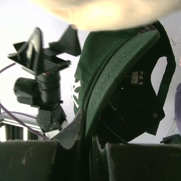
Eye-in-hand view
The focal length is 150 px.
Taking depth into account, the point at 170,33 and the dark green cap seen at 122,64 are 620 mm apart.
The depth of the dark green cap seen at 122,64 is 102 mm.
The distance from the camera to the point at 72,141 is 72 mm.
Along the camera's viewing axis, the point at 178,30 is 588 mm out.
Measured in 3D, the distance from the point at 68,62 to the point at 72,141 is 302 mm.
